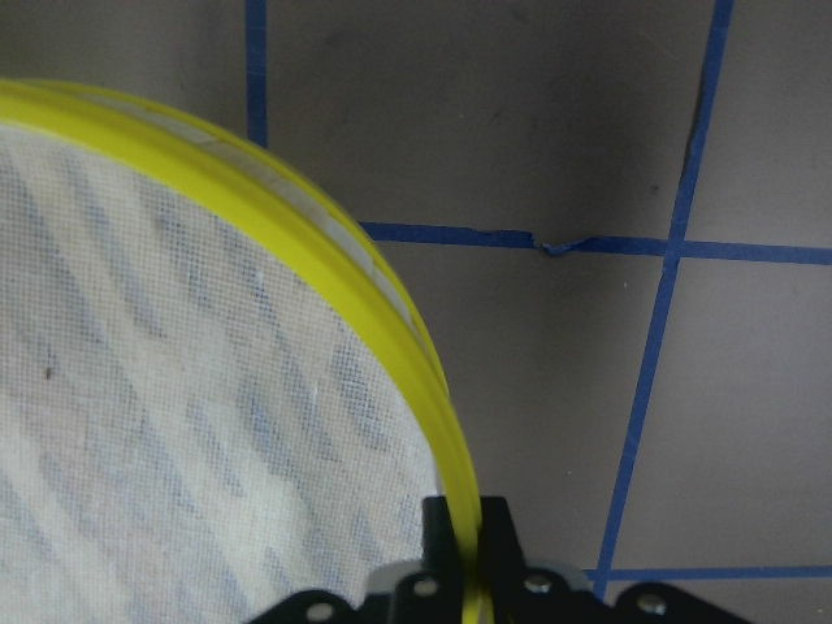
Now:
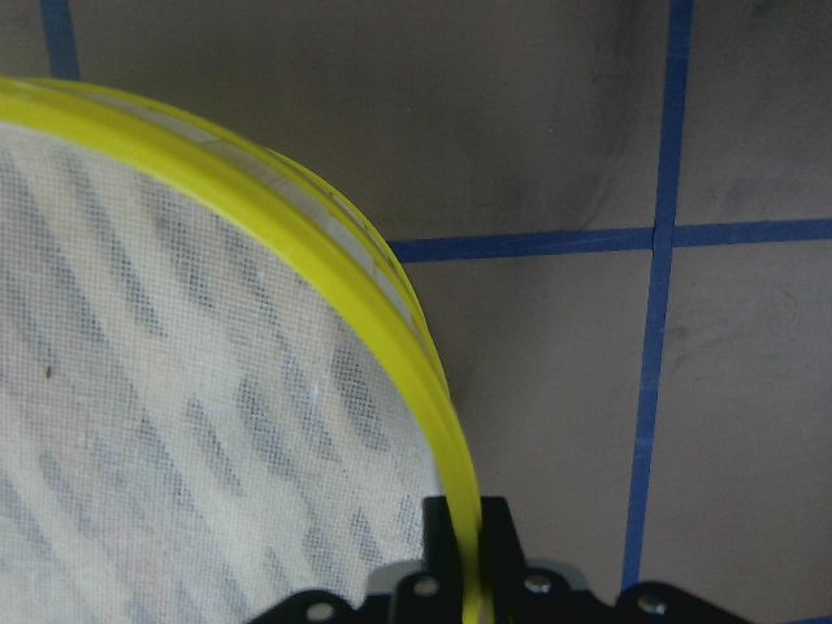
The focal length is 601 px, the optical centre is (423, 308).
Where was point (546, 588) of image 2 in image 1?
on the gripper
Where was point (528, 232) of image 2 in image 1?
hidden
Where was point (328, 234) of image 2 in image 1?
moved
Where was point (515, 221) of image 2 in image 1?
hidden
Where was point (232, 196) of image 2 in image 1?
moved
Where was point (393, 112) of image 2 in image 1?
hidden
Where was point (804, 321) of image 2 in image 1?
hidden
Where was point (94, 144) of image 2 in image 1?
moved
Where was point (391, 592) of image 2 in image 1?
on the gripper
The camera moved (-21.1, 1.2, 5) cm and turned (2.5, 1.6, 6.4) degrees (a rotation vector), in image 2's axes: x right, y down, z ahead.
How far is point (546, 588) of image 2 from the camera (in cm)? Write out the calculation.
In image 1: it moves with the camera, so can't triangulate
Estimated depth ~ 11.1 cm
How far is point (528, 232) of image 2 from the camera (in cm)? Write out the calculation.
In image 1: hidden, so can't triangulate
Estimated depth ~ 26.2 cm
